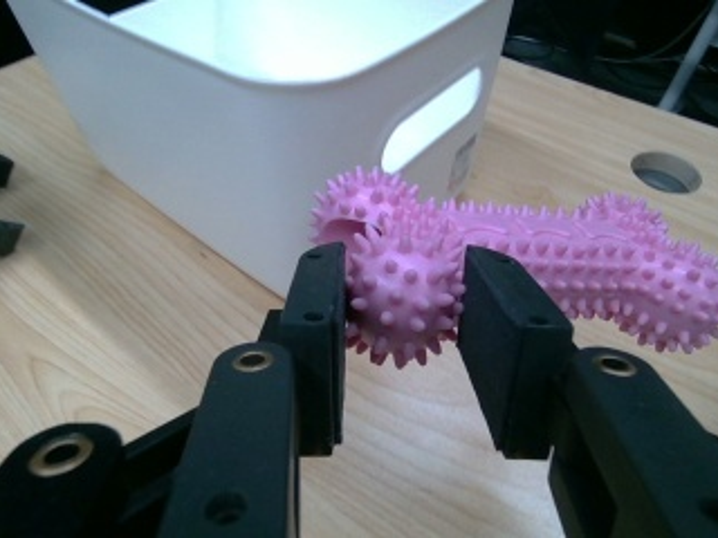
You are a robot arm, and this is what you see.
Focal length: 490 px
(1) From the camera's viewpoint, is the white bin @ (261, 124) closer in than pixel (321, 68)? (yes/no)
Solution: yes
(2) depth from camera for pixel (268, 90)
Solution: 16.3 cm
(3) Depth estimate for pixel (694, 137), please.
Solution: 38.7 cm
